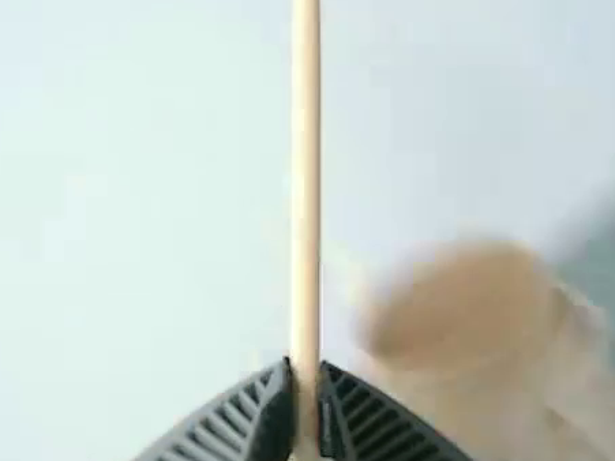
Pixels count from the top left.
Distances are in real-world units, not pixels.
Between the point at (216, 97) and the point at (37, 347), the distance is 22.1 cm.
The point at (37, 347) appears at a camera distance of 45.5 cm.
Between the point at (608, 45) and the point at (70, 266), the more distant from the lens is the point at (608, 45).
The point at (543, 94) sits 52.5 cm from the camera.
The point at (86, 423) appears at a camera distance of 48.1 cm.
